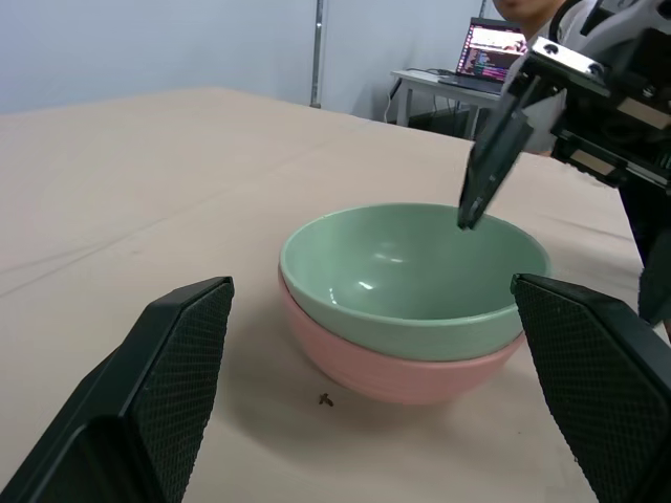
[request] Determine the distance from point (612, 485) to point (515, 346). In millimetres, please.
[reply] Around 119 millimetres
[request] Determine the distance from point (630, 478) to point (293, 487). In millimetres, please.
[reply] Around 147 millimetres
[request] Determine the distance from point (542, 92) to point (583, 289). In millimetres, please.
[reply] Around 123 millimetres
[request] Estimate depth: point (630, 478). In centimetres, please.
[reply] Around 6.3 centimetres
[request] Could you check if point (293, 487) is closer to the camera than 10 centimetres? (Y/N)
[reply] N
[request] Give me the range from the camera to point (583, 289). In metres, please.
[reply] Around 0.082 metres
